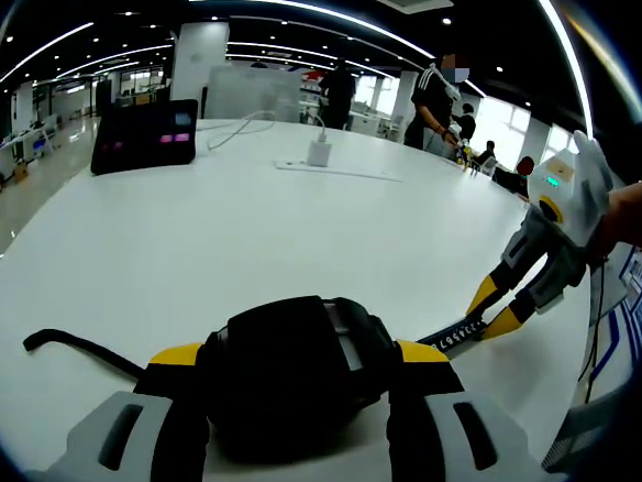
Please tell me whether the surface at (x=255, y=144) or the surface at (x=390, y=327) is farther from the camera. surface at (x=255, y=144)
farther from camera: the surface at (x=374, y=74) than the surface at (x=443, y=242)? Yes.
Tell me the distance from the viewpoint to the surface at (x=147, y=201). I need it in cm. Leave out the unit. 25
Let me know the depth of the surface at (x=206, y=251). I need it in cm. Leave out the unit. 21
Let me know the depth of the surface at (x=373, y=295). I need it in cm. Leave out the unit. 21
